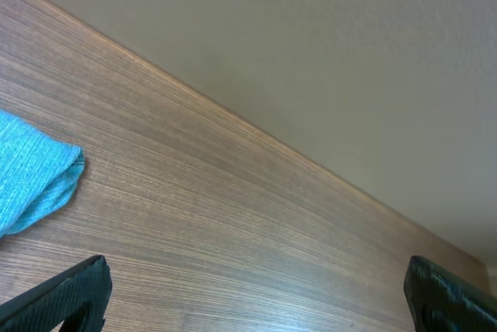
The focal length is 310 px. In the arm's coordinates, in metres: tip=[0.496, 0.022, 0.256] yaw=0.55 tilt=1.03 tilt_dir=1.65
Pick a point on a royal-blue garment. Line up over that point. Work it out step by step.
Royal-blue garment: pixel (20, 168)
Spot straight below the gripper: (90, 287)
Offset right in the image ≈ -0.080 m
Offset up in the image ≈ 0.088 m
Image right, in the arm's axes = (cos(yaw), sin(yaw)) = (cos(0.55), sin(0.55)) = (0.853, 0.523)
Image up, in the arm's axes = (-sin(yaw), cos(yaw)) = (-0.523, 0.853)
Move = offset right × image right + offset up × image up = -0.080 × (0.853, 0.523) + 0.088 × (-0.523, 0.853) = (-0.114, 0.033) m
New position = tip + move = (0.496, 0.022) + (-0.114, 0.033) = (0.382, 0.055) m
Distance to move = √((-0.114)² + 0.033²) = 0.119 m
Lined up before the move (within 0.02 m)? 0.119 ≥ 0.02, so no
